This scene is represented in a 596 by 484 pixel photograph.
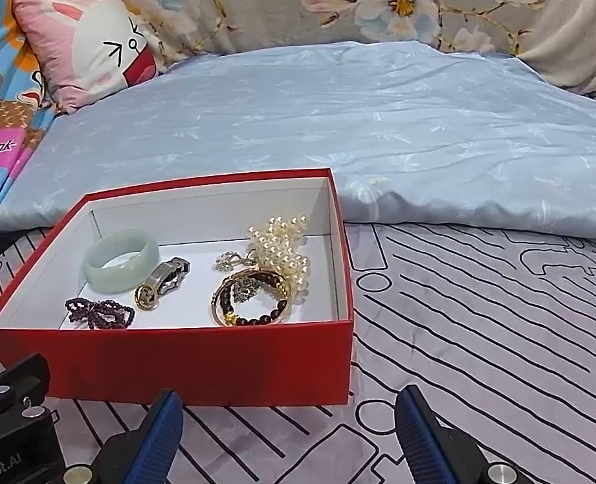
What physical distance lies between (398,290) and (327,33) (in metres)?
0.932

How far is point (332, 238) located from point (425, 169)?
14.7 centimetres

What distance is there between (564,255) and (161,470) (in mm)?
375

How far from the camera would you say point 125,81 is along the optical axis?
89.0 centimetres

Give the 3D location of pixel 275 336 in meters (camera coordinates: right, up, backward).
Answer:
(-0.010, -0.043, -0.181)

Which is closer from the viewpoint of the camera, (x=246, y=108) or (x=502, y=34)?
(x=246, y=108)

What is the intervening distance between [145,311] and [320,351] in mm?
165

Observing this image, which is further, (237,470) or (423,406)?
(237,470)

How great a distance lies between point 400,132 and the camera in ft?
1.624

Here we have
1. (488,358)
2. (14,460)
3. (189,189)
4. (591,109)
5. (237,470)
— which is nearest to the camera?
(14,460)

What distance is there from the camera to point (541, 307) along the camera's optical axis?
26.4cm

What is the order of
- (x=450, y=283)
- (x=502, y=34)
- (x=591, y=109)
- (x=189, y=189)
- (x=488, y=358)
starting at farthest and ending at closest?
1. (x=502, y=34)
2. (x=591, y=109)
3. (x=189, y=189)
4. (x=450, y=283)
5. (x=488, y=358)

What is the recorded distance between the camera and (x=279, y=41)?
102.2 cm

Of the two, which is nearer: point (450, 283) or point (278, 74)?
point (450, 283)

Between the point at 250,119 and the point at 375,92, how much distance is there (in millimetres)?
263

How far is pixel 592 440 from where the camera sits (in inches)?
6.61

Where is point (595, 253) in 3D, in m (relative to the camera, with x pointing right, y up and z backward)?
(0.308, 0.000, -0.334)

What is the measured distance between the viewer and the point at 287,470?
0.593 ft

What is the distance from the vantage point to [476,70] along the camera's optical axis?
853 millimetres

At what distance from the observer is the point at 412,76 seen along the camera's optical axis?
78.6 cm

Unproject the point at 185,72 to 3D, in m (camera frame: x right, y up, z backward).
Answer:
(-0.283, 0.445, -0.942)

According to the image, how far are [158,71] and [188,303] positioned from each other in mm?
967

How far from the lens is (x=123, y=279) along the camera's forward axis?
0.308 metres
